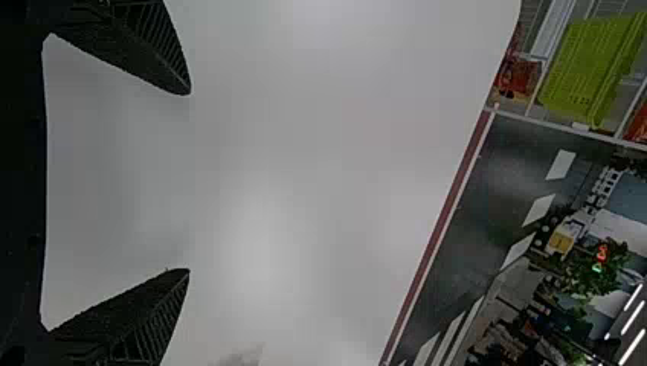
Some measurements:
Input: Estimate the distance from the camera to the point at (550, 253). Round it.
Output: 24 ft.
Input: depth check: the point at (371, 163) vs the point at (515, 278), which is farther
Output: The point at (515, 278).
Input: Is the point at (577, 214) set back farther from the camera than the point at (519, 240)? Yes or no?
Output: Yes.
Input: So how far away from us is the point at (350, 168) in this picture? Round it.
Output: 1 ft.
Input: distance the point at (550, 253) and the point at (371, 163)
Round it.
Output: 29 ft.
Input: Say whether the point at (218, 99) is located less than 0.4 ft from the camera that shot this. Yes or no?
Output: No.
